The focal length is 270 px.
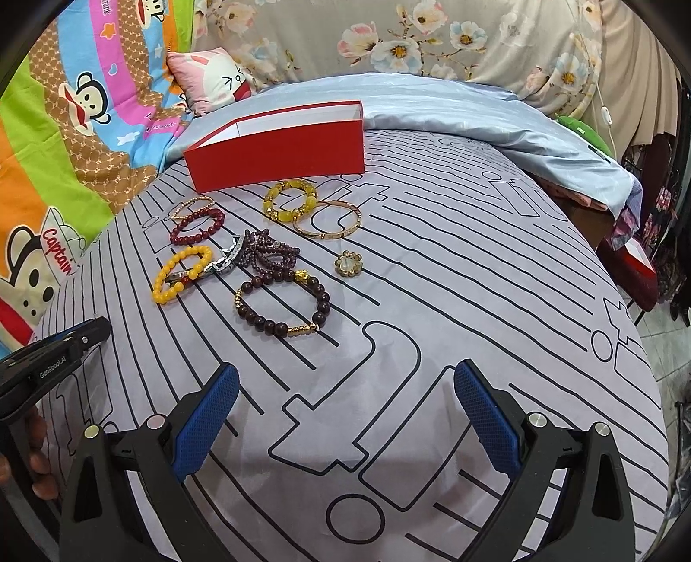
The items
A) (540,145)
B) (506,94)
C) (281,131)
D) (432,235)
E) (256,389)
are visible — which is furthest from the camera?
(506,94)

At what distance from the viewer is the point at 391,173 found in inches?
11.27

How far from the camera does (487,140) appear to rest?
401 millimetres

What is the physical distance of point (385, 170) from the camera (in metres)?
0.290

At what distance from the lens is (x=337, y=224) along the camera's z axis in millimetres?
225

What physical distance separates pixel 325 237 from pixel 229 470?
0.582ft

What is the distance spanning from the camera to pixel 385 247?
0.199 meters

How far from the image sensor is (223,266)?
191mm

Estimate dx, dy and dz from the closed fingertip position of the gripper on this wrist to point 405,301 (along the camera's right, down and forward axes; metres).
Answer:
(0.035, -0.030, 0.034)

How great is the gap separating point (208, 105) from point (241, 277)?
99.0 cm

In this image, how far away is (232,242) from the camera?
0.725ft

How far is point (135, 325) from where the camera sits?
16.5cm

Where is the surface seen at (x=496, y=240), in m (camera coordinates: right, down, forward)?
(0.124, -0.042, 0.196)

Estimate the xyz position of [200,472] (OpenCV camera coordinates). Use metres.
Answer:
(-0.074, 0.091, 0.096)

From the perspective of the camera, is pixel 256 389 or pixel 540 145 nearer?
pixel 256 389

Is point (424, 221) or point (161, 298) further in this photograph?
point (424, 221)

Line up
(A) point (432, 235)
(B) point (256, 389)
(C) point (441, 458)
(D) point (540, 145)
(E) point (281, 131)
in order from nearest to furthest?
(C) point (441, 458) < (B) point (256, 389) < (A) point (432, 235) < (E) point (281, 131) < (D) point (540, 145)

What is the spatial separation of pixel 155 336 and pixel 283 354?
0.343ft

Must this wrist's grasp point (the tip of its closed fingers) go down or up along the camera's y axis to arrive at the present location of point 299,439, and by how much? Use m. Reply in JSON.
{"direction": "down", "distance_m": 0.034}

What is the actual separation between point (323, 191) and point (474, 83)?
1.158m

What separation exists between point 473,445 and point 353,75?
127.6 centimetres

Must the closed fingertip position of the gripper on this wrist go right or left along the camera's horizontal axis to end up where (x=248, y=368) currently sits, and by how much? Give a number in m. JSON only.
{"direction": "left", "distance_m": 0.057}

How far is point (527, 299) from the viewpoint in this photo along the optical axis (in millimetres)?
153

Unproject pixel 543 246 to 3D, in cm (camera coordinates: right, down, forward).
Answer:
(17.2, -3.9, 18.7)

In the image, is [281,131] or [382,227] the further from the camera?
[281,131]

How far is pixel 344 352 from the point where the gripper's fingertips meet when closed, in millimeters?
15

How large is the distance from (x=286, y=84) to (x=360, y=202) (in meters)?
1.130
